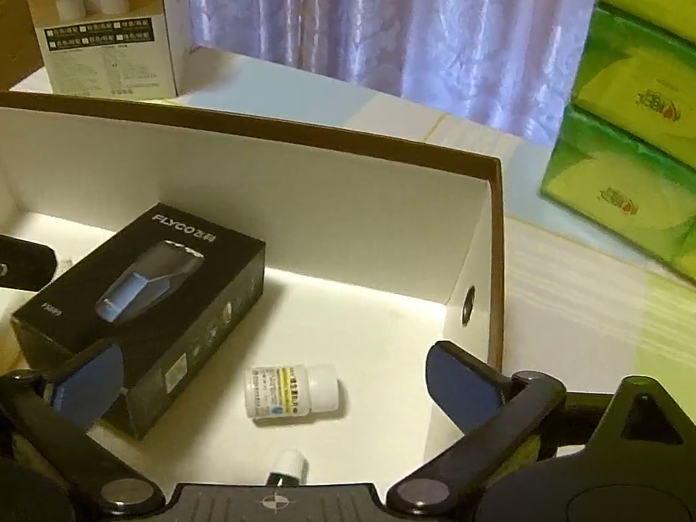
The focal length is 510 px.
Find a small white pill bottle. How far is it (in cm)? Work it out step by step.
Location: (293, 390)
Edges: (245, 394), (338, 389)
Apparent size = √((338 - 245)² + (394 - 389)²) = 93 px
Real size ≈ 4.8 cm
Depth = focal length · real size / apparent size = 510 · 4.8 / 93 = 26.3 cm
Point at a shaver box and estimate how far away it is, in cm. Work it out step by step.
Location: (168, 286)
Edges: (87, 256), (210, 355)
Apparent size = √((210 - 87)² + (355 - 256)²) = 158 px
Real size ≈ 8.5 cm
Depth = focal length · real size / apparent size = 510 · 8.5 / 158 = 27.4 cm
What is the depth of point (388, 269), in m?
0.293
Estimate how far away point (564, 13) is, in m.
0.967
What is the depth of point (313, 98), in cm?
47.8
